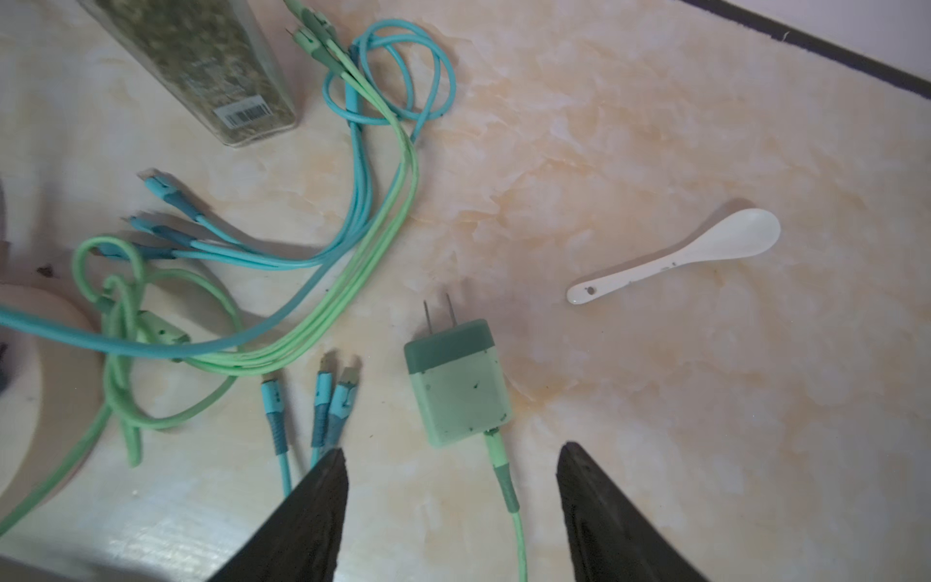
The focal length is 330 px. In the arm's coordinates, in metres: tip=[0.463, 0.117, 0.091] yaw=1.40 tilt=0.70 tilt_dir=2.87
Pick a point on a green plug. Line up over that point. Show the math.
Green plug: pixel (454, 368)
Spot straight below the gripper: (439, 428)
Offset right in the image: about 0.007 m
Offset up in the image: about 0.024 m
Image right, in the arm's axes = (cos(yaw), sin(yaw)) = (cos(1.40), sin(1.40)) = (0.170, 0.985)
Image up, in the arm's axes = (-sin(yaw), cos(yaw)) = (-0.985, 0.170)
Move = offset right * image right + offset up * image up = 0.007 * (0.170, 0.985) + 0.024 * (-0.985, 0.170) = (-0.022, 0.011) m
Target = tip + move = (0.463, 0.117) + (-0.022, 0.011) = (0.441, 0.128) m
Distance to move = sqrt((-0.022)^2 + 0.011^2) = 0.025 m
Already lined up (within 0.02 m)? 0.025 >= 0.02, so no
